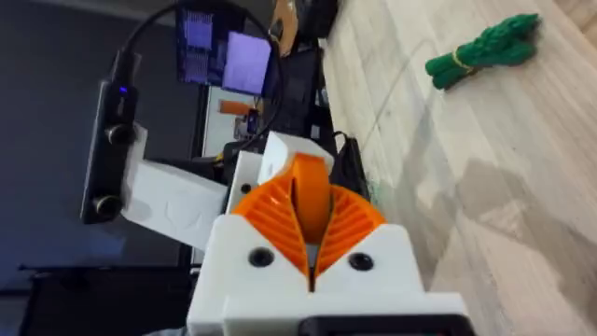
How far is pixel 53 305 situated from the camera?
1310 millimetres

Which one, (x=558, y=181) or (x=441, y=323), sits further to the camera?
(x=558, y=181)

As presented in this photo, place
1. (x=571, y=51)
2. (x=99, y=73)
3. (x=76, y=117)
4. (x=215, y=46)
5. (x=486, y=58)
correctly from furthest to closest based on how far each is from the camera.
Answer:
1. (x=99, y=73)
2. (x=76, y=117)
3. (x=215, y=46)
4. (x=486, y=58)
5. (x=571, y=51)

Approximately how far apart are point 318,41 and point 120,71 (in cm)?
54.2

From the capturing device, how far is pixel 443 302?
0.320ft

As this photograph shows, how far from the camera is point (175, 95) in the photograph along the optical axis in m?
2.385

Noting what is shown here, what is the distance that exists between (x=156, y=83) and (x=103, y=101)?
2.335 m

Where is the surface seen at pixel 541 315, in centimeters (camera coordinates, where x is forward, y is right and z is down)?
(21.7, 15.2, 9.7)

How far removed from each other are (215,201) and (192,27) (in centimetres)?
168.0

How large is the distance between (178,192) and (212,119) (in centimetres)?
217.7

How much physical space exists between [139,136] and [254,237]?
20.7 centimetres

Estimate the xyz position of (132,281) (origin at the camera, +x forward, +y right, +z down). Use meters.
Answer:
(1.467, -0.730, 0.510)

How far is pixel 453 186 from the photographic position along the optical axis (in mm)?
303

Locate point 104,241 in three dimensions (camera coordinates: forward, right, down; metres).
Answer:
(1.873, -1.086, 0.430)

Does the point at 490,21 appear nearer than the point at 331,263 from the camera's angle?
No

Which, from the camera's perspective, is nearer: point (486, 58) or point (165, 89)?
point (486, 58)

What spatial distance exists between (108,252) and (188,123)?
93.6 centimetres

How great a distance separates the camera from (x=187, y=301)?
149.1 centimetres

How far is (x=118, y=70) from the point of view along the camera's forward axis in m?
0.270

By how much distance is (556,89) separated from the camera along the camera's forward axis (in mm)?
221

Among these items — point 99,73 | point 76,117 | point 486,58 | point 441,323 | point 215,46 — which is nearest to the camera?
point 441,323

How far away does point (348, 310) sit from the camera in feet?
0.308

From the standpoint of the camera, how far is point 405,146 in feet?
1.258
